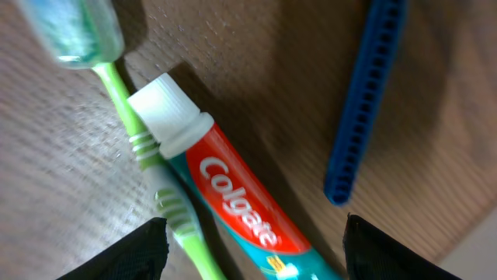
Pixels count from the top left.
Operator: To make the toothbrush @ (x=74, y=26)'s bounding box enclose the toothpaste tube @ (x=197, y=150) as well, do you extend it on the right or left side?
Robot: right
Operator: Putting the toothbrush @ (x=74, y=26) into the spot the toothpaste tube @ (x=197, y=150) currently occupies means moving it which way in the image, left or right?
Robot: right
